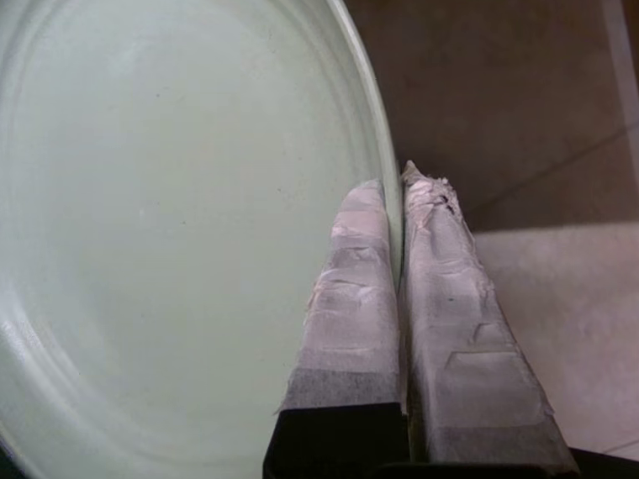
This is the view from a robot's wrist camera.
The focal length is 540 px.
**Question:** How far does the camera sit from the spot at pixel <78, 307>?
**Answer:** ~204 mm

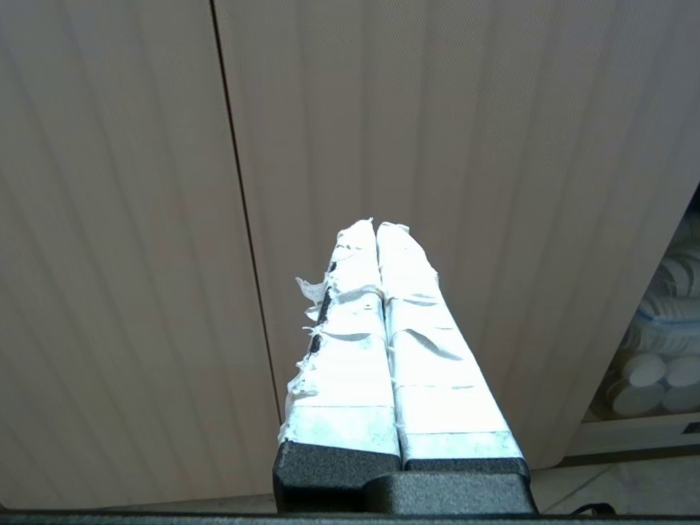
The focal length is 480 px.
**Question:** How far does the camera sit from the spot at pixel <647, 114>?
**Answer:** ~389 mm

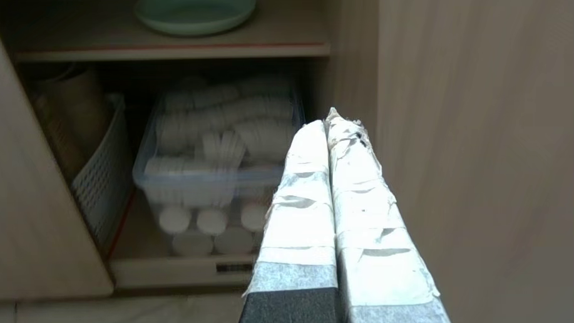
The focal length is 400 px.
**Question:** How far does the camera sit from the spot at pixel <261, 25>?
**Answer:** ~651 mm

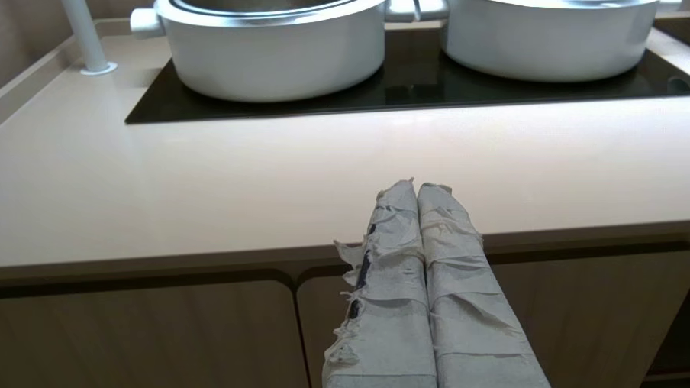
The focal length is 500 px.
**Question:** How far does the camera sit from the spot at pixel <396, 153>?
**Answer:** ~549 mm

